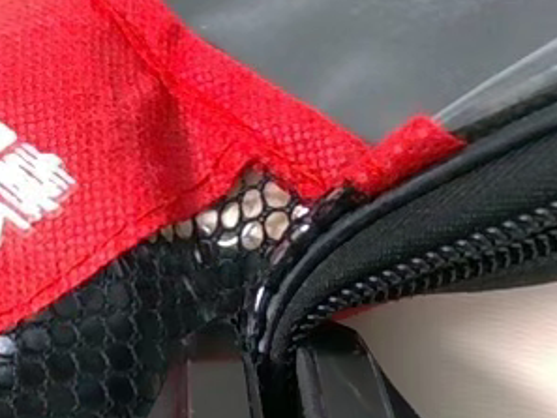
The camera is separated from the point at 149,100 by 10.4 centimeters.
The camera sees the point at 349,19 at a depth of 11.1 centimeters.
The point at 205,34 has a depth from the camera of 11.0 centimeters.
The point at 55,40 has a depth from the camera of 10.9 centimeters.
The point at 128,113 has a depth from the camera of 10.3 centimeters.
